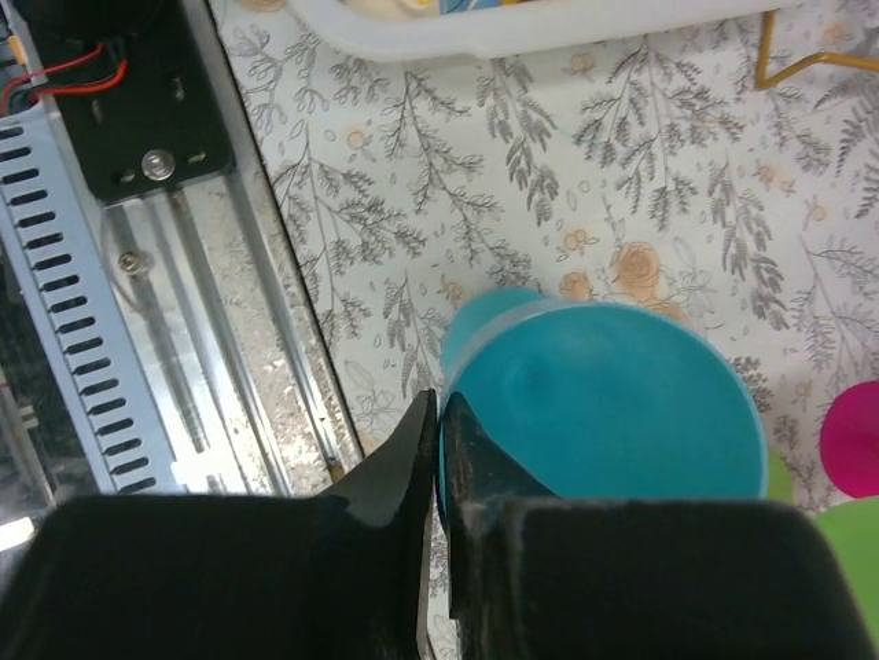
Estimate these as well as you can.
Measured left/right from the fingertips, the pink cup at (849, 429) sits 25.1 centimeters to the right.
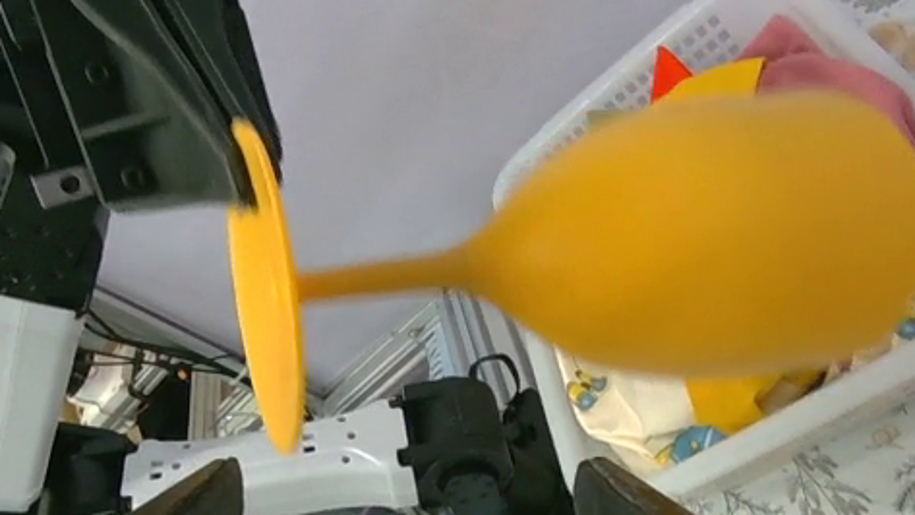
Measured left/right from the fingertips, the red cloth at (796, 64) sits 23.4 centimeters to the right.
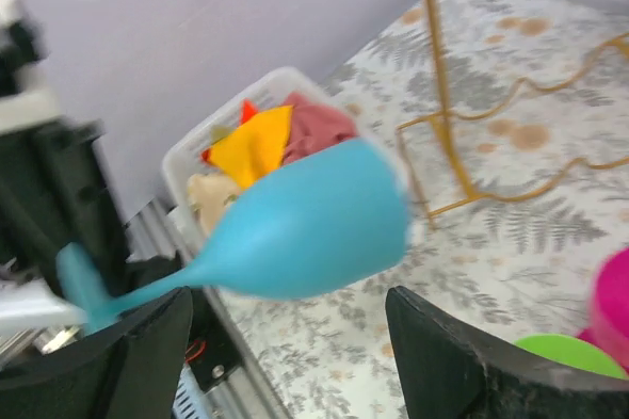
Measured left/right from the fingertips, the pink cup at (609, 311) sits 22.7 centimeters to the right.
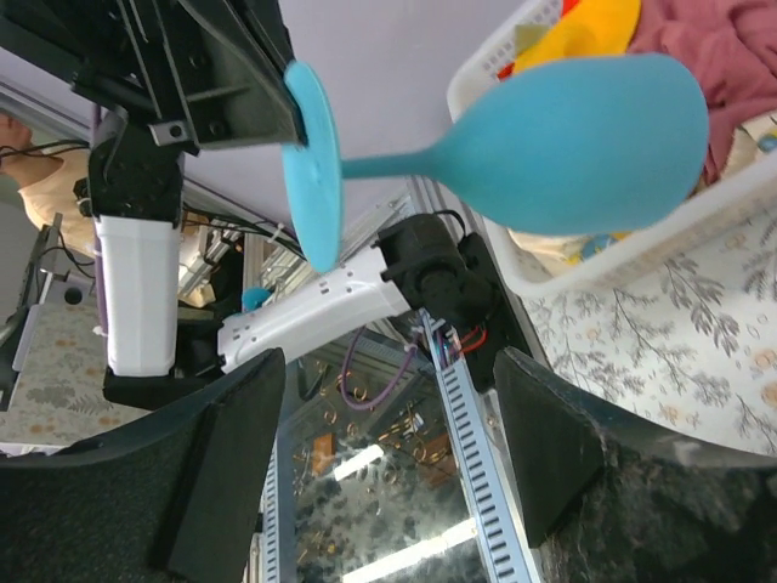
Measured left/right from the fingertips, the red cloth at (724, 39) sits 22.7 centimeters to the right.
